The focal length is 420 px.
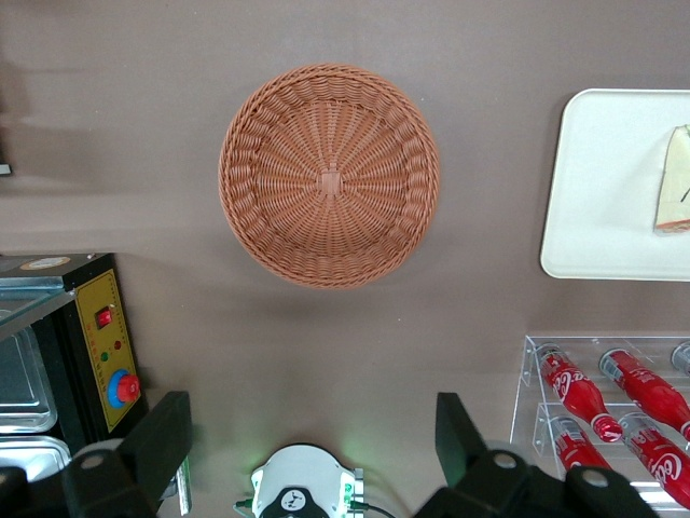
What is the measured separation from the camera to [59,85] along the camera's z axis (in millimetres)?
580

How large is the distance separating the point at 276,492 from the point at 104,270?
0.435 m

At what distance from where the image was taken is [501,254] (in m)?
0.630

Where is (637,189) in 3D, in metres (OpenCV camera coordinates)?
(0.413, -0.107, 0.592)

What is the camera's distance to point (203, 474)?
77.6 cm

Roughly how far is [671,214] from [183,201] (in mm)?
713

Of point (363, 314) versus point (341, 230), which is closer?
point (341, 230)

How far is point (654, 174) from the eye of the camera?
58.5cm

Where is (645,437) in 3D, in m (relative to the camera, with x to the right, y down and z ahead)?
(0.411, 0.239, 0.575)

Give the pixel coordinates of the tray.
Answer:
[603,185]

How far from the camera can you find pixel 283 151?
58.7 centimetres

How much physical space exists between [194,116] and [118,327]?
344mm

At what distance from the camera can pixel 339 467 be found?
72.7 centimetres

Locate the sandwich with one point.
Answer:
(674, 185)

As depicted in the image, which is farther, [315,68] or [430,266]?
[430,266]

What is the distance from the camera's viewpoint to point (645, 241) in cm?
61.4

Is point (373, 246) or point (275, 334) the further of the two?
point (275, 334)

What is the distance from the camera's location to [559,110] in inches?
22.29

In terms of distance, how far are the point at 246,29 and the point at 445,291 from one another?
0.466 meters
